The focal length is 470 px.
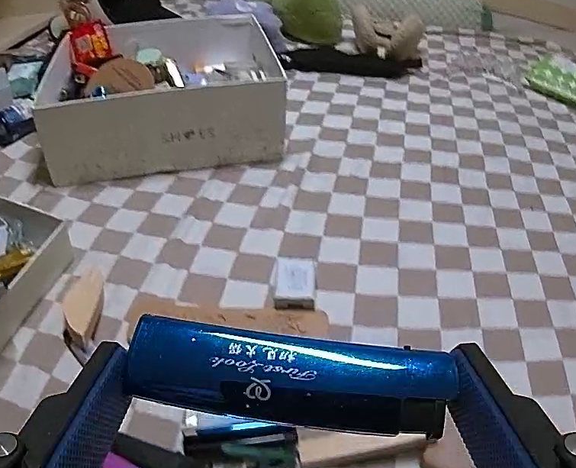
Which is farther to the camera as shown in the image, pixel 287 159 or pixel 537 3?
pixel 537 3

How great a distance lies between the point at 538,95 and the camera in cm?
77.9

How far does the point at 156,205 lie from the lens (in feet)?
1.714

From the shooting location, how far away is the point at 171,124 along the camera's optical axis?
530 millimetres

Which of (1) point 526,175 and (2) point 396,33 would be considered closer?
(1) point 526,175

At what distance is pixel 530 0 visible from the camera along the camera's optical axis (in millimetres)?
1079

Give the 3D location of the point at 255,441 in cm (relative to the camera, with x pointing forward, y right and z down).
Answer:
(29.7, -2.2, 14.0)

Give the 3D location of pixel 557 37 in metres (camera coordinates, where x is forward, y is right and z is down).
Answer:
(1.036, 0.723, -0.522)

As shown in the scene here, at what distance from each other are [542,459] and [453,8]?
1.204 metres

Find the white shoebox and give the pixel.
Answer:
(163, 138)

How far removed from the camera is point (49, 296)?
40.6cm

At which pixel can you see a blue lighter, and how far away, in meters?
[290,378], 0.102 meters

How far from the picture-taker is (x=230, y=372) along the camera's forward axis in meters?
0.102

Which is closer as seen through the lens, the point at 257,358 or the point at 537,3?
the point at 257,358

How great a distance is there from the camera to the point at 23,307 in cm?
37.3

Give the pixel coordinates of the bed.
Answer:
(515, 234)

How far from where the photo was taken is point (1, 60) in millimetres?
670

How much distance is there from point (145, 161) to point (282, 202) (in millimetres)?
179

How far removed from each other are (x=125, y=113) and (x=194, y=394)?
1.540 ft
